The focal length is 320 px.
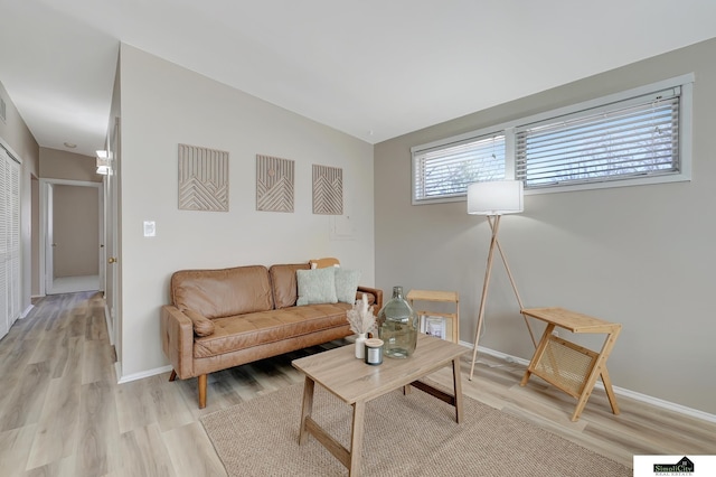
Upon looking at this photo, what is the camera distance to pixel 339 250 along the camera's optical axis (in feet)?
13.7

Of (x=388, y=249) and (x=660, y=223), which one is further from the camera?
(x=388, y=249)

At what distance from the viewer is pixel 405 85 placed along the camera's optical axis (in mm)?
2977

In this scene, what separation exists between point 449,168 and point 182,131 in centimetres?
275

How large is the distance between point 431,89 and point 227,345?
280 cm

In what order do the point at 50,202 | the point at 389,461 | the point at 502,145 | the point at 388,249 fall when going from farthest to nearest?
the point at 50,202, the point at 388,249, the point at 502,145, the point at 389,461

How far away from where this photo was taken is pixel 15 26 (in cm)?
249

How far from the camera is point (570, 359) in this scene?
7.79 feet

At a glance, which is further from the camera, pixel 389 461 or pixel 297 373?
pixel 297 373

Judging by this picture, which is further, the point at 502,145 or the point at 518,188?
the point at 502,145

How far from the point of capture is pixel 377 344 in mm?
1828

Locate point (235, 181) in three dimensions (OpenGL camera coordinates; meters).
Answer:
(-1.26, 0.58, -3.29)

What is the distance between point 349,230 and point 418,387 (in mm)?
2448

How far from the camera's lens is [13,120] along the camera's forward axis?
3.95 meters

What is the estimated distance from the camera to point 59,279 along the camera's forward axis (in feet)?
25.1

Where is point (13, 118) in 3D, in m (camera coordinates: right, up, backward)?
(-4.24, 1.48, -3.96)

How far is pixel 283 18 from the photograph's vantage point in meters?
2.27

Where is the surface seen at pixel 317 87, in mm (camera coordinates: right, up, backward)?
(-404, 1490, -3174)

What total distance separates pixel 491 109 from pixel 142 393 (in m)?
3.93

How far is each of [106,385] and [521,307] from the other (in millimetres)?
3496

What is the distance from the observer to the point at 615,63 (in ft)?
7.80

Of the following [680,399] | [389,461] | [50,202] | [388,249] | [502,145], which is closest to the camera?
[389,461]

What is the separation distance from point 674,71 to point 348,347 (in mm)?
2907
